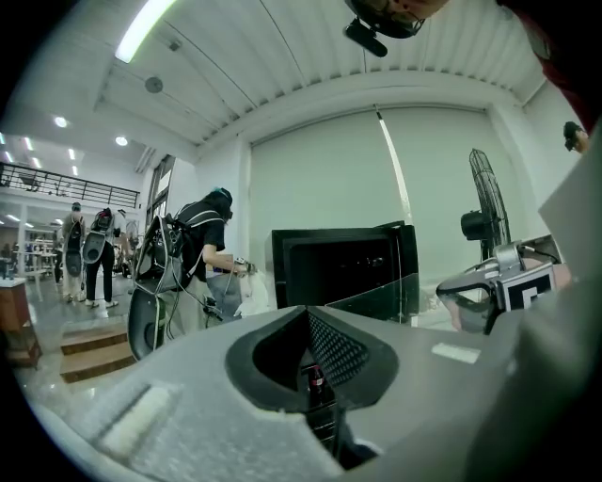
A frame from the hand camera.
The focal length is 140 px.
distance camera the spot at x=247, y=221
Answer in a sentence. The spot at x=247, y=221 is at a depth of 1.7 m.
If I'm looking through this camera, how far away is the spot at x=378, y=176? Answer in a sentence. Looking through the camera, the spot at x=378, y=176 is about 1.3 m away.
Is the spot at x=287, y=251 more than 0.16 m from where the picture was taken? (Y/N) Y
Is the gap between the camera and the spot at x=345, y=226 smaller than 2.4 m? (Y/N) Y
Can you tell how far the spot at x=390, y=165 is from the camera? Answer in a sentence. Measured from the camera, the spot at x=390, y=165 is 1.2 m away.
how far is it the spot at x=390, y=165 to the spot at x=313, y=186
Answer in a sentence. The spot at x=313, y=186 lies at a distance from the spot at x=390, y=165 of about 0.8 m.
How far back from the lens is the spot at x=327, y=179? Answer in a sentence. The range from the camera to the spot at x=327, y=179 is 1.4 m.
